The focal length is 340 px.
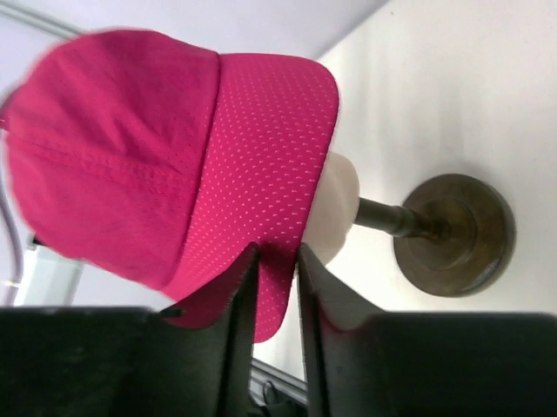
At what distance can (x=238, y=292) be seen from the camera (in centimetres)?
9.3

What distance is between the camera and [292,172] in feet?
0.479

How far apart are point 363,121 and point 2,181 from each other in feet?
2.404

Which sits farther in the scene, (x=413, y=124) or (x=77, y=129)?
(x=413, y=124)

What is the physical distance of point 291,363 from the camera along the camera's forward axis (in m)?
0.667

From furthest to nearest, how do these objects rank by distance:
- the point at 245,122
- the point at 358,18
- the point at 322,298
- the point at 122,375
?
1. the point at 358,18
2. the point at 245,122
3. the point at 322,298
4. the point at 122,375

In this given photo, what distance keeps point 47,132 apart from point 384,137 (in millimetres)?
505

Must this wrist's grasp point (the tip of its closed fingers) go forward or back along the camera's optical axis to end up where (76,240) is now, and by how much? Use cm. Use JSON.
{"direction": "forward", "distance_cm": 4.4}

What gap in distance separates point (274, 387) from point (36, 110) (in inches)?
26.55

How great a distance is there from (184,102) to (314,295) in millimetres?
126

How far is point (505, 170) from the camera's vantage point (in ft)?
1.284

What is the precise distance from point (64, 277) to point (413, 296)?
437mm

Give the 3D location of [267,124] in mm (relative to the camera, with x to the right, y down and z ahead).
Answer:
(-7, -39, 153)

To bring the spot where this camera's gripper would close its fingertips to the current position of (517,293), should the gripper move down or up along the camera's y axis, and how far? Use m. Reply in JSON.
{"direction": "down", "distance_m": 0.070}

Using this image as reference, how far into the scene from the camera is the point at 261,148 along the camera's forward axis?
0.153m

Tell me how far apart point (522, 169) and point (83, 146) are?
0.421m

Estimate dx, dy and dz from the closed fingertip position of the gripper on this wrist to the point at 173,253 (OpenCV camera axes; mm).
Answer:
(-55, 5, 27)

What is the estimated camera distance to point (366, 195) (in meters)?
0.583

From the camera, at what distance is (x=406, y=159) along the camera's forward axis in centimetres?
52.2

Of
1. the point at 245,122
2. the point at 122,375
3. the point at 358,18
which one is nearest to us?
the point at 122,375

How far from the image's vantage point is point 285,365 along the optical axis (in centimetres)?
68.7

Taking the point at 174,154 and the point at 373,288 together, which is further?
the point at 373,288

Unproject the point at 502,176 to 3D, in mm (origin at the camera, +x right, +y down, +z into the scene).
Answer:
(256, -40, 392)

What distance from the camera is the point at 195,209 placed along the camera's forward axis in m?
0.168

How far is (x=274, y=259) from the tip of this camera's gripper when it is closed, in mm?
5

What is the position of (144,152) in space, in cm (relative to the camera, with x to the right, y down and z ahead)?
(-7.0, -2.9, 17.0)

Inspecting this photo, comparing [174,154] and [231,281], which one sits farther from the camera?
[174,154]
